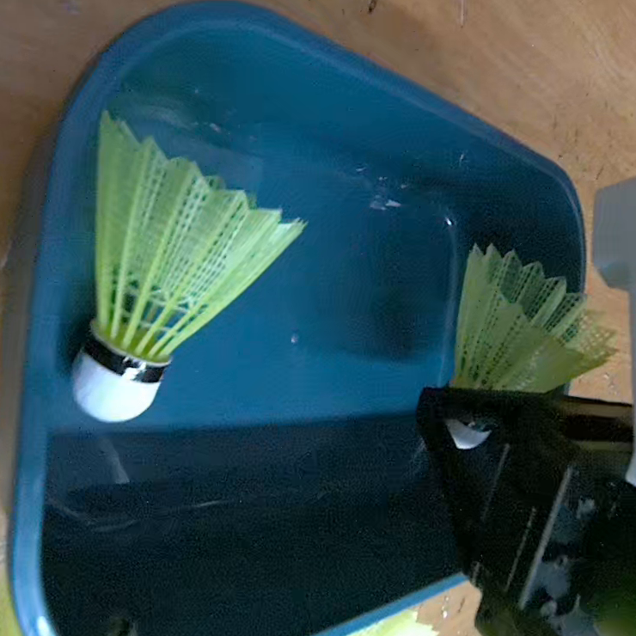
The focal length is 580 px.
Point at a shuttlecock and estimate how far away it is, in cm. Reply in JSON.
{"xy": [185, 236], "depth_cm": 15.6}
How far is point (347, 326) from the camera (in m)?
0.266
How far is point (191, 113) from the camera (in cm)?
19.4
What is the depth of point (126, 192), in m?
0.155
